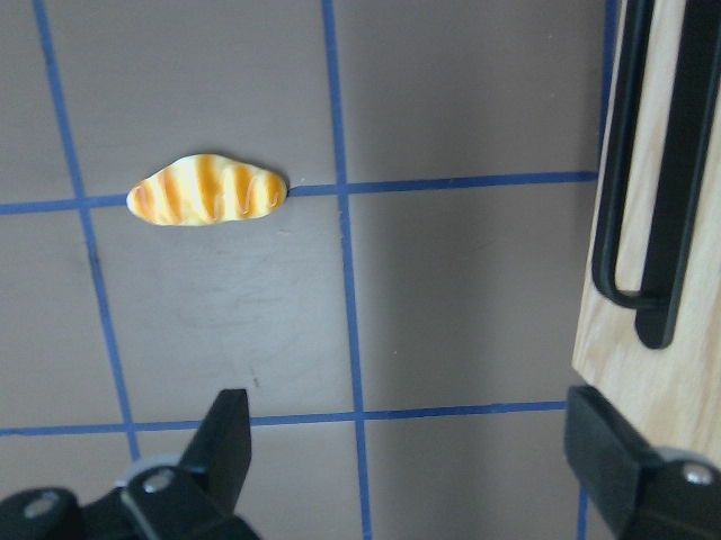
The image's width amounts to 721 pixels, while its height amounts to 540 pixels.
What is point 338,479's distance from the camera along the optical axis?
564 mm

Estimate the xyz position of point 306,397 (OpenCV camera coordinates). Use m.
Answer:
(-0.064, 0.132, 0.536)

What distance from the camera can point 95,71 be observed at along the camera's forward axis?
44.6cm

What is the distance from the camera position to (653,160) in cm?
27.5

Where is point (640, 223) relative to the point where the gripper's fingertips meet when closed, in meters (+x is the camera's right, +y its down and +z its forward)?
(0.138, -0.063, 0.131)

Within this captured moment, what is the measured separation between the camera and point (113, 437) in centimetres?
54.6

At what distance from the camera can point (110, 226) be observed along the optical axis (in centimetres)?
48.4

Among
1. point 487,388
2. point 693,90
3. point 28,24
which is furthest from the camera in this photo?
point 487,388

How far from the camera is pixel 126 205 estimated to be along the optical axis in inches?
18.84

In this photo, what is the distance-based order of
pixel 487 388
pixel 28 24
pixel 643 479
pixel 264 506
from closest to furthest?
pixel 643 479, pixel 28 24, pixel 487 388, pixel 264 506

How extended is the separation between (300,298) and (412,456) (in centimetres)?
21.0

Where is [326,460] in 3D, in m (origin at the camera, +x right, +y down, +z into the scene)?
(-0.046, 0.204, 0.557)

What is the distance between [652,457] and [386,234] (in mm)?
390

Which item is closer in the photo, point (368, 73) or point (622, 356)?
point (622, 356)

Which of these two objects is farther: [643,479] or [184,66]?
[184,66]

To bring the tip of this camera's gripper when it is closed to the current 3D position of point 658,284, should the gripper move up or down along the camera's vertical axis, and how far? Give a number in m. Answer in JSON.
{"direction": "up", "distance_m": 0.030}

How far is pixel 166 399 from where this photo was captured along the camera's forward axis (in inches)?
21.05

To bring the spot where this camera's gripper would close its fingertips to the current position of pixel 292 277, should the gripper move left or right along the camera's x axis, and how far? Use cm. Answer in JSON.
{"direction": "left", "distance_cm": 8.5}

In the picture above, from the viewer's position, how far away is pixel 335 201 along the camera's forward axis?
480 mm

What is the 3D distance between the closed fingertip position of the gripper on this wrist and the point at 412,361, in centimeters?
37.3

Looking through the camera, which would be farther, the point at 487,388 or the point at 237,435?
the point at 487,388

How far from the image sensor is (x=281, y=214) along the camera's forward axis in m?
0.483

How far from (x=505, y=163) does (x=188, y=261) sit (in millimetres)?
305

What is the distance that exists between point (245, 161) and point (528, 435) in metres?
0.397

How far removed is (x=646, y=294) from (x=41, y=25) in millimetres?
496

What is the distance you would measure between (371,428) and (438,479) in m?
0.097

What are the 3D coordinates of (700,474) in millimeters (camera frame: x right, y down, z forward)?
(61, 38, 97)
